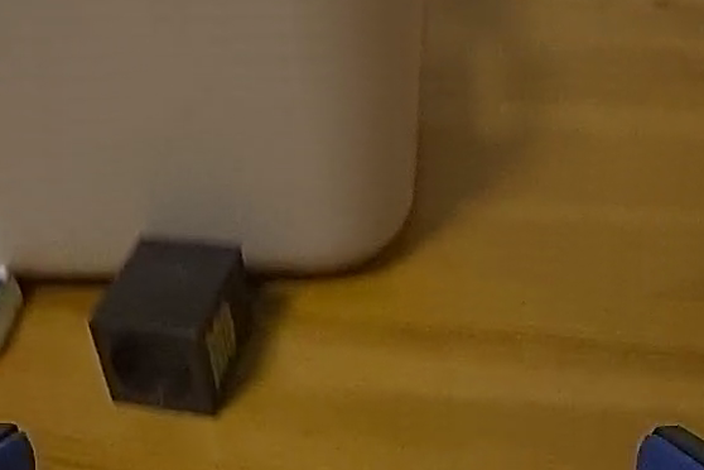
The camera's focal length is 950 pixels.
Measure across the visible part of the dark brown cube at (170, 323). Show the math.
Physical span ≈ 4.8 cm
Edges: (160, 407), (181, 240)
Span in pixels = √((181 - 160)² + (407 - 240)²) = 168 px
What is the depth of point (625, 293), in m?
0.289
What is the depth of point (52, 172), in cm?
26.8
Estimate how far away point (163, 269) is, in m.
0.262
